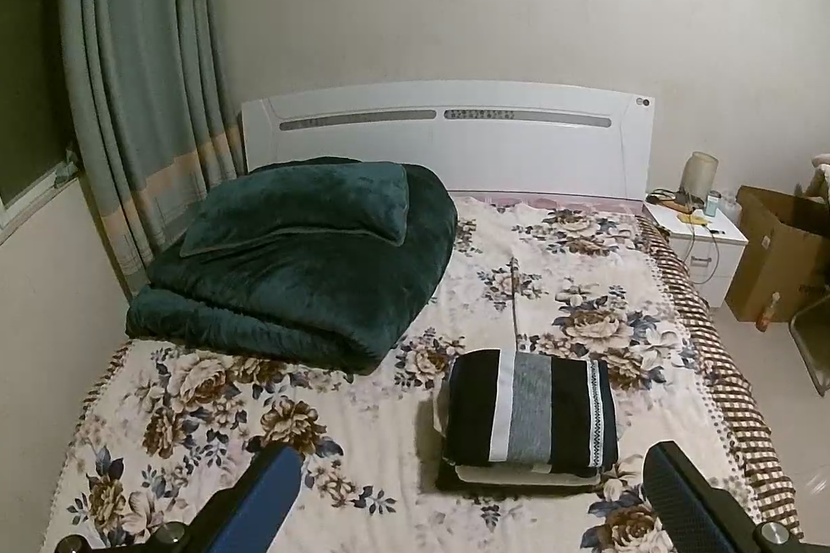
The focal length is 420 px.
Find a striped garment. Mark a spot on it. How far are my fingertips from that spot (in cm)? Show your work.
Where the fingertips would meet: pixel (465, 431), depth ≈ 13.1 cm
Striped garment: pixel (521, 413), depth ≈ 67.1 cm
Ahead = object depth - fingertip depth = 67.1 - 13.1 = 54.0 cm
Right of the fingertips ≈ 9.0 cm
Down from the fingertips ≈ 11.6 cm
Distance = √(ahead² + right² + down²) = √(54.0² + 9.0² + 11.6²) = 56.0 cm
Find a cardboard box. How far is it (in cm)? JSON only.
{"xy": [790, 257], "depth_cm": 146.5}
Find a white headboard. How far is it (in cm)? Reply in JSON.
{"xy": [479, 134], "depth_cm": 156.9}
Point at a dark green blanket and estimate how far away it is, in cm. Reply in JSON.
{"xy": [316, 300], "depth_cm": 89.2}
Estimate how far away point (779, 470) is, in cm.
68.6
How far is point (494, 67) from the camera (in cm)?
143.1
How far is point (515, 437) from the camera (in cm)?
64.1
